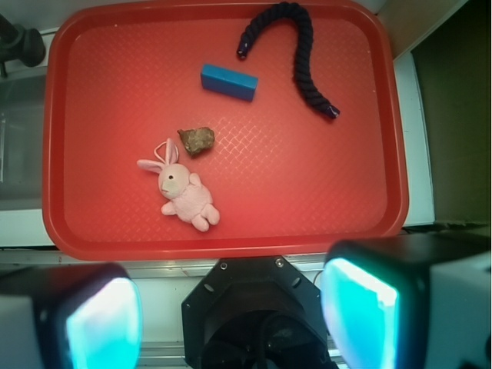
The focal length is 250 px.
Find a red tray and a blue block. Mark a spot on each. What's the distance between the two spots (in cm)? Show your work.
Red tray: pixel (369, 185), depth: about 28.6 cm
Blue block: pixel (229, 81), depth: about 26.3 cm
Difference across the image: about 19.3 cm
Depth difference = 28.6 - 26.3 = 2.3 cm
Total distance = sqrt(difference across the image^2 + depth difference^2) = sqrt(19.3^2 + 2.3^2) = 19.4 cm
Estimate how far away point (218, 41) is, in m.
0.29
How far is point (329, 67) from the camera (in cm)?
29.4
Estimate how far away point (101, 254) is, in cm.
26.3
